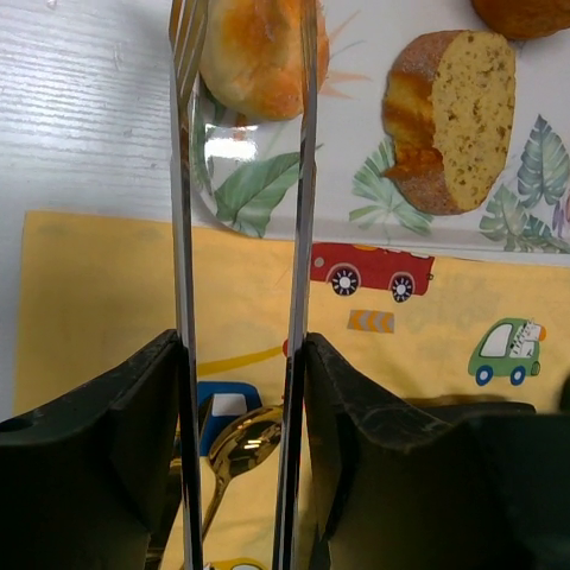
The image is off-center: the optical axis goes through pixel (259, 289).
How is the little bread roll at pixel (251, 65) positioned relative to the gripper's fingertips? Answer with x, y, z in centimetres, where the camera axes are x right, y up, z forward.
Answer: (0.2, 11.2, 4.7)
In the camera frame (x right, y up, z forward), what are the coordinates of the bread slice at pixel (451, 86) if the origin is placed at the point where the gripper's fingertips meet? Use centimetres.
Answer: (11.4, 13.2, 11.2)
